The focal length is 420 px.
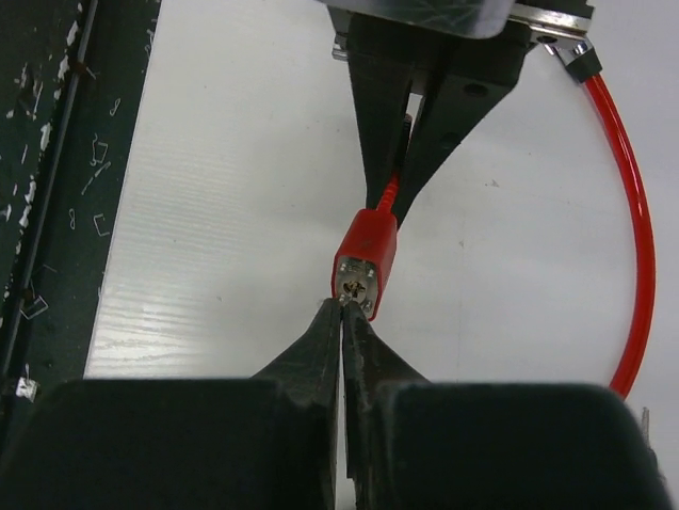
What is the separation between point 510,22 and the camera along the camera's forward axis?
0.119 meters

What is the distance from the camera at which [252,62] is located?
0.294 m

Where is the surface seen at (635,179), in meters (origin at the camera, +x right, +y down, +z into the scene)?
(0.266, -0.067, 0.368)

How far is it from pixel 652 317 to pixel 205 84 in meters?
0.413

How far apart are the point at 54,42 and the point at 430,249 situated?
0.912ft

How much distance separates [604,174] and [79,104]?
1.389ft

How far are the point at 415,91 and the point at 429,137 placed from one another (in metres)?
0.032

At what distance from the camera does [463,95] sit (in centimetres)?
13.4

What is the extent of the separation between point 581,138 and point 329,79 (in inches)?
9.25

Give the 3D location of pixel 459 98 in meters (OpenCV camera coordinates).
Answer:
(0.039, -0.051, 0.136)

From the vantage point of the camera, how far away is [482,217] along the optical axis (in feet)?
1.073

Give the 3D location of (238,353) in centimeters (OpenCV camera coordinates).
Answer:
(-6.3, 6.1, 25.9)

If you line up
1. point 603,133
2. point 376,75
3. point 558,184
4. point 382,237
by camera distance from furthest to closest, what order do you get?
1. point 603,133
2. point 558,184
3. point 382,237
4. point 376,75

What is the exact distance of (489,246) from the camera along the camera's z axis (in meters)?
0.324

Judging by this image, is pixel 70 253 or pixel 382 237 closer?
pixel 382 237

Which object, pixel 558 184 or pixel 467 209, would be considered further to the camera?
pixel 558 184

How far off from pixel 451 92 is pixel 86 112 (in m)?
0.248

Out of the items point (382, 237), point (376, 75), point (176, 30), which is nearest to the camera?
point (376, 75)

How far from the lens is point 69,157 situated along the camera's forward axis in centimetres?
26.6

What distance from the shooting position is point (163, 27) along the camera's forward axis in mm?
280

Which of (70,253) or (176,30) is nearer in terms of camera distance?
(70,253)

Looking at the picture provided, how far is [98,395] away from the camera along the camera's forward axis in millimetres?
34

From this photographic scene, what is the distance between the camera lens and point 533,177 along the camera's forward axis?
0.348 meters
